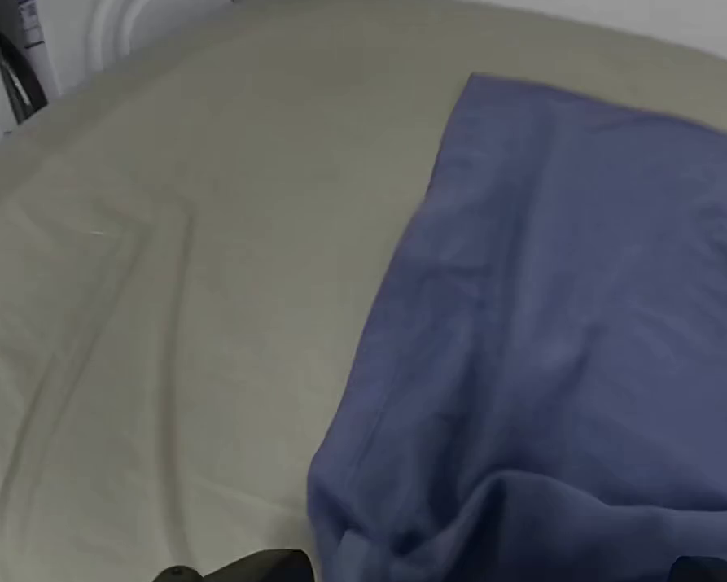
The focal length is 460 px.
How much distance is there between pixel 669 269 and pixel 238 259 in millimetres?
255

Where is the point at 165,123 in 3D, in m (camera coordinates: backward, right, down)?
(-0.439, -0.208, -0.171)

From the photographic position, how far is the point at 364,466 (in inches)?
6.45

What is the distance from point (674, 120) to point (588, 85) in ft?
0.352

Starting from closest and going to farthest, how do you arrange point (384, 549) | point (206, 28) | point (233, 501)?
point (384, 549) → point (233, 501) → point (206, 28)

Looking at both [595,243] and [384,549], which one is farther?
[595,243]

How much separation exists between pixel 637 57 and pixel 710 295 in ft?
1.827

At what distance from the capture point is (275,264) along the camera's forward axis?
0.263 meters

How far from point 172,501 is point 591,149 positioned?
0.369 metres

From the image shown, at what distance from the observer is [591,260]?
0.241 m

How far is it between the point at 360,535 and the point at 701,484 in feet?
0.453

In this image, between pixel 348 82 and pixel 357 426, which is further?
pixel 348 82

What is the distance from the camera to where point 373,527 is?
14.3cm

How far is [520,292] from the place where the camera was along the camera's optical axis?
0.750ft

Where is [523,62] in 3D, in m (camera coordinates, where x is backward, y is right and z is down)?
(-0.502, 0.175, -0.286)

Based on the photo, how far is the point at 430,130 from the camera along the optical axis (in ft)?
1.197

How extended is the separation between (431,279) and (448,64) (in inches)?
14.09

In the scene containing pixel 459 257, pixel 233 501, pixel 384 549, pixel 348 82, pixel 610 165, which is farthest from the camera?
pixel 348 82

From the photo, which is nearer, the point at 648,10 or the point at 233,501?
the point at 233,501

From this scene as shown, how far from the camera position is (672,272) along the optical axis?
0.755ft

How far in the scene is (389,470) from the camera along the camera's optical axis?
0.525 ft

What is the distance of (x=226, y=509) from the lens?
0.545 feet

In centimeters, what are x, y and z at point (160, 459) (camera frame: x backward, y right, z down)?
(-18.5, -9.2, 6.8)
